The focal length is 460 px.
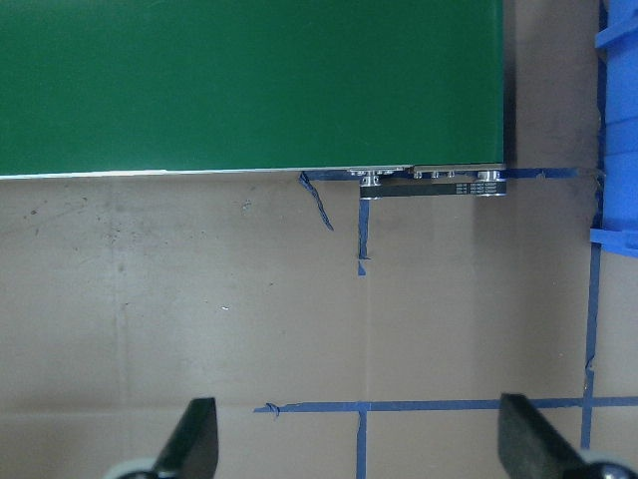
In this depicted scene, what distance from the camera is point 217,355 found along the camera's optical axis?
0.47m

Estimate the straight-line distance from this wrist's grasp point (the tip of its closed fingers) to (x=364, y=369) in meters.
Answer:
0.33

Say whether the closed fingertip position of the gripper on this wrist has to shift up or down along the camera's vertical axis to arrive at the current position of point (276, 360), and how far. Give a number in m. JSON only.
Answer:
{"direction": "down", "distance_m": 0.066}

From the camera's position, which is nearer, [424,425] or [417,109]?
[417,109]

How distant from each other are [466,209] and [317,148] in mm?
173

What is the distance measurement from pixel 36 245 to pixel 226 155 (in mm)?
232

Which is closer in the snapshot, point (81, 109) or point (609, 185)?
point (81, 109)

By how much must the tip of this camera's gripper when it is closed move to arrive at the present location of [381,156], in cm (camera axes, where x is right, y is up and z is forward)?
(3.9, 12.9, 22.9)

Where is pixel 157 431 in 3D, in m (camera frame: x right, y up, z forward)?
(-0.170, -0.199, 0.482)

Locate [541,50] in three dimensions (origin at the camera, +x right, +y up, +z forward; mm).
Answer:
(216, 186, 449)

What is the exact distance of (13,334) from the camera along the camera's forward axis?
47.0 centimetres

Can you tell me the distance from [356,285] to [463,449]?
0.690ft

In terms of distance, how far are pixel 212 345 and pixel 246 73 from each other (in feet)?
0.88

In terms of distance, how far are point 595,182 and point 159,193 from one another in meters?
0.44

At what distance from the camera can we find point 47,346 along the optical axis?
47.2 centimetres

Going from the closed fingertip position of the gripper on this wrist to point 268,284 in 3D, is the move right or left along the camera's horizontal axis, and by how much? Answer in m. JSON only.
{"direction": "left", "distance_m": 0.065}

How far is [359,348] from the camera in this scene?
0.48 metres

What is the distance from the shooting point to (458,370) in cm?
48.1

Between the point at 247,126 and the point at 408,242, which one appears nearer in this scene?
the point at 247,126

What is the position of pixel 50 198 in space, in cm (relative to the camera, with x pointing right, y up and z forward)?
(-26.7, 4.3, 45.7)

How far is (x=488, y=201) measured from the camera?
464mm

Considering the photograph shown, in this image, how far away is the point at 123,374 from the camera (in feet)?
1.56

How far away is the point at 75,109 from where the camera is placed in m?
0.38

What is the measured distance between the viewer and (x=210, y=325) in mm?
472

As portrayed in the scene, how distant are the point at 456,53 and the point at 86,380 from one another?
18.64 inches
